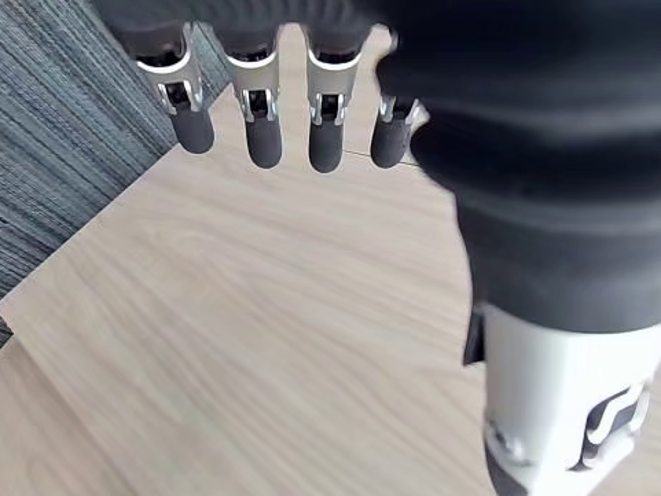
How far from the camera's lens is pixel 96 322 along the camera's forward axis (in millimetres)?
507

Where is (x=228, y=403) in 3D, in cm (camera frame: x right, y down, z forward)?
(-9.8, 14.8, 39.7)

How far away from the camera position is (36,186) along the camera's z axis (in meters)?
0.585

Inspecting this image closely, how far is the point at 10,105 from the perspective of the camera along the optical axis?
531 mm

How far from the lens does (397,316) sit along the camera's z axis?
0.397 metres

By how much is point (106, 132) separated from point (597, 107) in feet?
2.400

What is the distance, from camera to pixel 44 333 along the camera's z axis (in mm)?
523

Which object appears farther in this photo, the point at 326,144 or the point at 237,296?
the point at 237,296

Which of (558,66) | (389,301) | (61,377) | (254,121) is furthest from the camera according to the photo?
(61,377)

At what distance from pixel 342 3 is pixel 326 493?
357 millimetres

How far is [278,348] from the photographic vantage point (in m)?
0.413

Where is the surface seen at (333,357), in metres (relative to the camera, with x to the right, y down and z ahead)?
(0.002, 0.103, 0.393)

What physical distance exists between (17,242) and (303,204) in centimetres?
43.2

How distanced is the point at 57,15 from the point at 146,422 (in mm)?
537

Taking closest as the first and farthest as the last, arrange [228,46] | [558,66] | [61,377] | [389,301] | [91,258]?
[558,66]
[228,46]
[389,301]
[61,377]
[91,258]

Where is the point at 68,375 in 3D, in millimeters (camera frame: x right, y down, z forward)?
(-305, 148, 474)

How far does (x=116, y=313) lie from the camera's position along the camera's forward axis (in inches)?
19.88

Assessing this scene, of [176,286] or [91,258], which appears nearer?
[176,286]

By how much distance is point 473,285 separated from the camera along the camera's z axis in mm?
63

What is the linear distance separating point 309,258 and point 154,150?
1.383ft

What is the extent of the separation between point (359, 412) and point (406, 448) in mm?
46

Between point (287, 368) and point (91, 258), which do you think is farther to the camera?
point (91, 258)

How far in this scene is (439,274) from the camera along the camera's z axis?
0.409m
